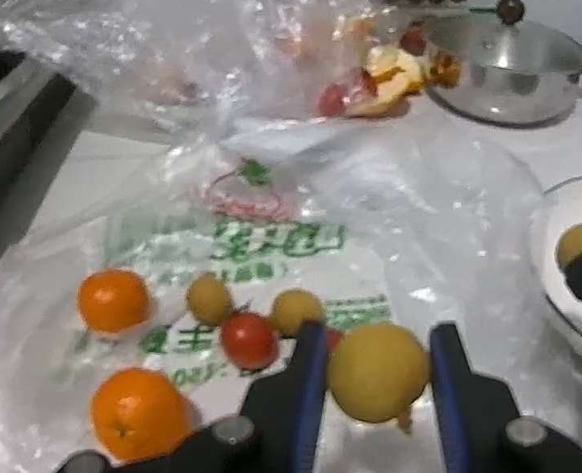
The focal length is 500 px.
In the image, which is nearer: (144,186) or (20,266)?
(20,266)

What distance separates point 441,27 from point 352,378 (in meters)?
0.44

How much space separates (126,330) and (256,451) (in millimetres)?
190

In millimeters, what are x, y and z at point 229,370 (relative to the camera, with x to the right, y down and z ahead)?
(-33, 69, 248)

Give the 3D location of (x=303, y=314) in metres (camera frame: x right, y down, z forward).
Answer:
(0.006, 0.040, 0.252)

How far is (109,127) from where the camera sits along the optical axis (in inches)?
18.29

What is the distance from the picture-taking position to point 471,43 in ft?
1.40

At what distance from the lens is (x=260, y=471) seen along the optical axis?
7.7 centimetres

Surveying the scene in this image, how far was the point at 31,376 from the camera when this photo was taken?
0.715 feet

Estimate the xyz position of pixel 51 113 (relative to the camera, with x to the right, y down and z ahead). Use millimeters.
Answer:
(-249, -120, 453)

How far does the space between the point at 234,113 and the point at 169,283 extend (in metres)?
0.12

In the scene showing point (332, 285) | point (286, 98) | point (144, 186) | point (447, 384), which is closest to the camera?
point (447, 384)

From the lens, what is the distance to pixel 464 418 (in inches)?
3.28

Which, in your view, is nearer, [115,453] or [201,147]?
[115,453]

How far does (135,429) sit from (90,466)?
0.12 metres

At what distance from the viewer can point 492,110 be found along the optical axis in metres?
0.41

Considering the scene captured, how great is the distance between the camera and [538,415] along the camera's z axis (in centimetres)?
20.2

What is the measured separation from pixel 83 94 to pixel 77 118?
0.208ft

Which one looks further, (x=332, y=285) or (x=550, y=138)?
(x=550, y=138)

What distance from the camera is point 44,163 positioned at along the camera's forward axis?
0.42 m

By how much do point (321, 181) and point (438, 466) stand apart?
0.18 metres

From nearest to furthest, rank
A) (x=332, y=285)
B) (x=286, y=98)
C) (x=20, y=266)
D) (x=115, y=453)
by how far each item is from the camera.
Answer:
(x=115, y=453) → (x=20, y=266) → (x=332, y=285) → (x=286, y=98)

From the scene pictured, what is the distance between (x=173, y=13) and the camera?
0.34 meters
